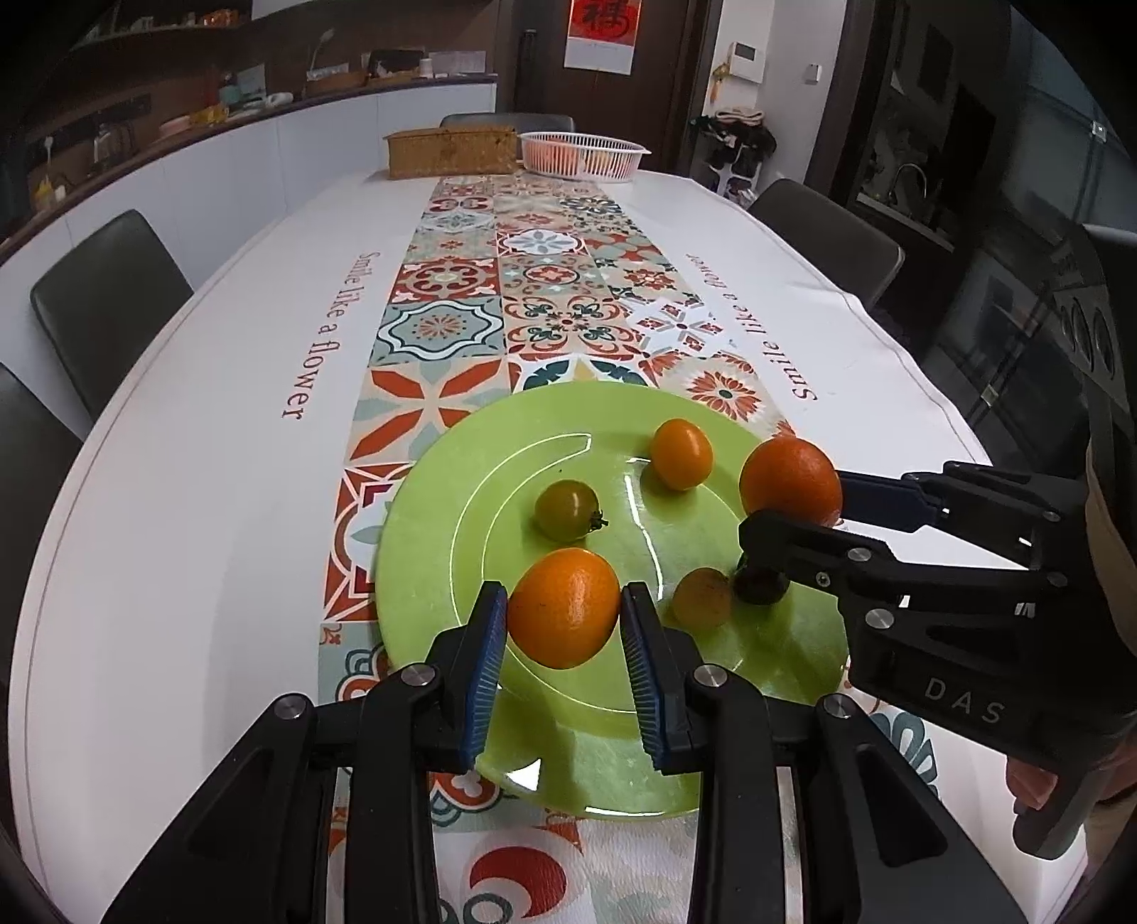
### What 3D move in camera directions (left/right, up/down, forward/back) takes the green plate located at x=562, y=745 to the position of the green fruit located at x=566, y=511? Measure in cm.
0.2 centimetres right / 8.1 centimetres up / 5.0 centimetres forward

### Looking at the white basket located at x=566, y=155, would the green plate located at x=562, y=745 have to come closer to the camera or go farther from it to end up there?
farther

### If someone slid the white basket located at x=566, y=155 over to the green fruit located at x=566, y=511, would it travel up or down in the frame?
down

### How does the patterned tile-print table runner located at x=526, y=280 compare with the green plate located at x=562, y=745 in distance from the camera? Answer closer or farther.
farther

